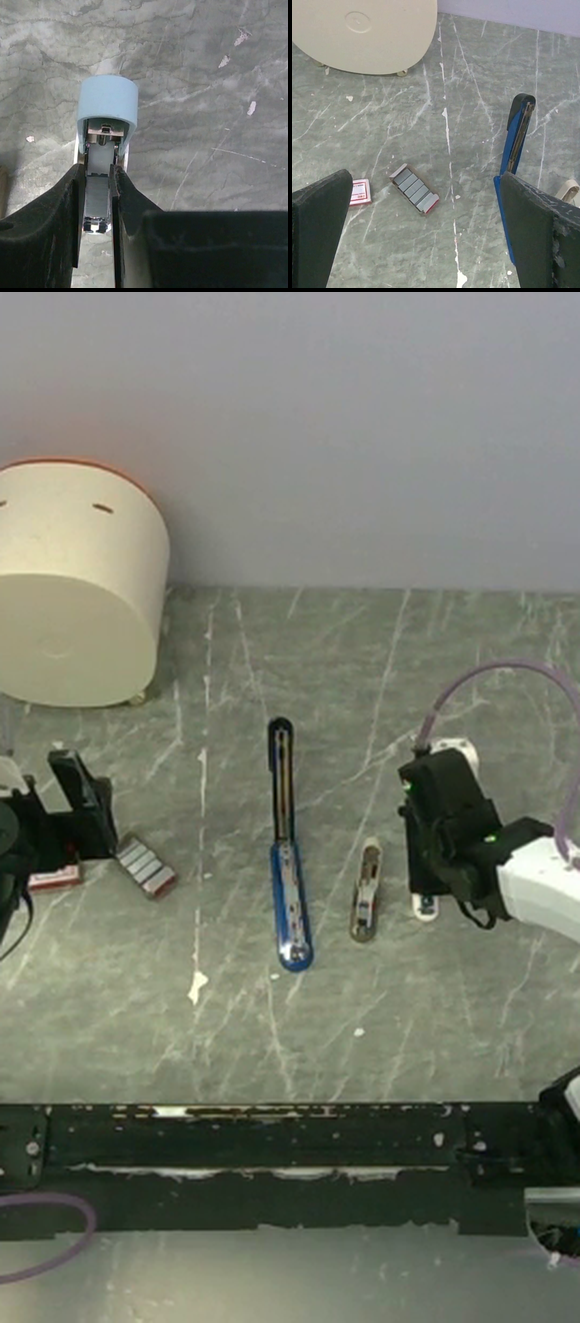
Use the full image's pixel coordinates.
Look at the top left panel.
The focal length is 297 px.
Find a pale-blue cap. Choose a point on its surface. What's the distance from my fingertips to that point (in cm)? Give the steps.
Where the fingertips would meet: pixel (97, 172), depth: about 14.9 cm
Pale-blue cap: pixel (108, 106), depth: about 10.1 cm
Ahead = object depth - fingertip depth = 10.1 - 14.9 = -4.8 cm
Right of the fingertips: about 0.5 cm
Down from the fingertips: about -2.9 cm
Straight-line distance = sqrt(ahead^2 + right^2 + down^2) = sqrt((-4.8)^2 + 0.5^2 + (-2.9)^2) = 5.6 cm
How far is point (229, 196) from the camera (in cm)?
18.3
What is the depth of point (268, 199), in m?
0.185
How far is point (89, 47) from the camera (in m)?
0.162
